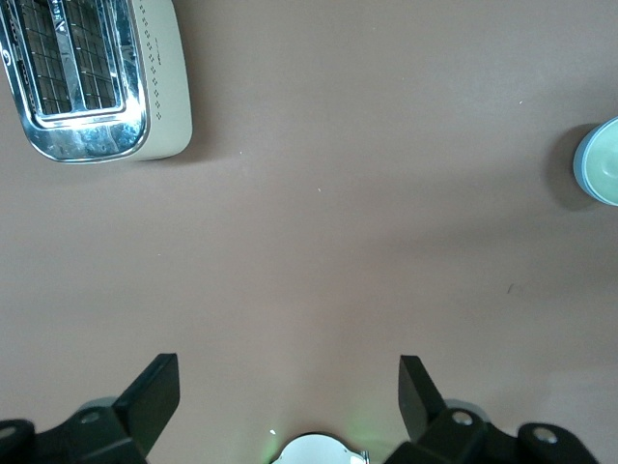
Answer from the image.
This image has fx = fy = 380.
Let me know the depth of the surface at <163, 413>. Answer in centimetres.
14 centimetres.
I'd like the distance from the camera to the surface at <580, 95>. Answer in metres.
0.57 metres.
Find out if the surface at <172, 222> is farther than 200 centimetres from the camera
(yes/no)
No.
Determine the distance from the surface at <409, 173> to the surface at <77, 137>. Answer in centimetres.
47 centimetres.
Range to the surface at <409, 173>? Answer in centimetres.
60 centimetres.
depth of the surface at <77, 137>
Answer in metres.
0.44 metres.
